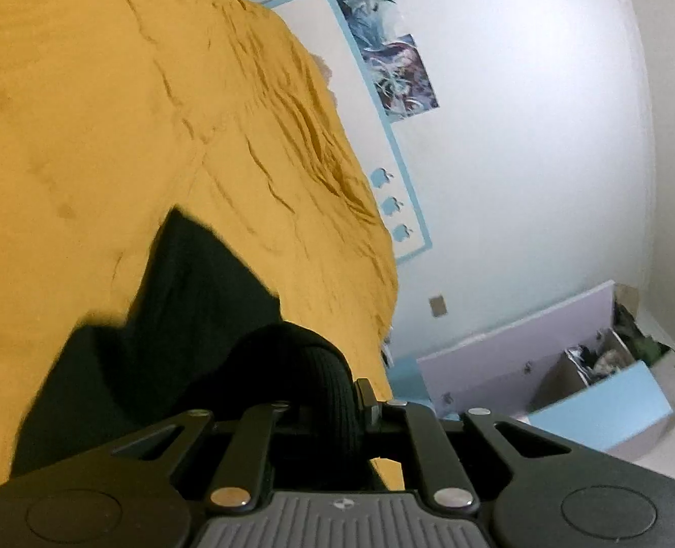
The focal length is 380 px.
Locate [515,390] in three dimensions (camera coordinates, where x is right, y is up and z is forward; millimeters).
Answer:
(1202, -775, 2303)

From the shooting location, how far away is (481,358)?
2.14 meters

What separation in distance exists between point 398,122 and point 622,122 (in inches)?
60.51

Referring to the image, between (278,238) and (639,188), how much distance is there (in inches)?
104.10

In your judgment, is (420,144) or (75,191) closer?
(75,191)

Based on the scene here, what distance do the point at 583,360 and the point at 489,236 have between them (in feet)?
3.30

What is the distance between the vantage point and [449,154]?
6.451 ft

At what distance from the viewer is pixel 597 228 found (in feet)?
7.20

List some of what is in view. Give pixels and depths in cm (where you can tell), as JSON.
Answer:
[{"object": "blue-framed panel", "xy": [391, 151], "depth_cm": 190.9}, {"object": "small black garment", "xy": [172, 328]}, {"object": "wrinkled yellow bedspread", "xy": [86, 135], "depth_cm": 25.3}, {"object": "lilac board", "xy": [518, 349], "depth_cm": 211.6}]

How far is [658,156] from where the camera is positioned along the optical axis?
6.084ft

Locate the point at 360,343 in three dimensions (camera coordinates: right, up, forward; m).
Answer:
(0.073, -0.219, 1.193)

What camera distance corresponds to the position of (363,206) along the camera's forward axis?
1.74 meters

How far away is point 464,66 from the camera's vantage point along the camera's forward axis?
5.689 feet

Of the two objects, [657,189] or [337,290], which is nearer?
[337,290]

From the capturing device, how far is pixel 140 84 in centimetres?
36.6

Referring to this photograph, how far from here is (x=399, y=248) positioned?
7.103 feet

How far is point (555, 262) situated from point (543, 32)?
4.935 ft

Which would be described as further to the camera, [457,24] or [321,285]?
[457,24]
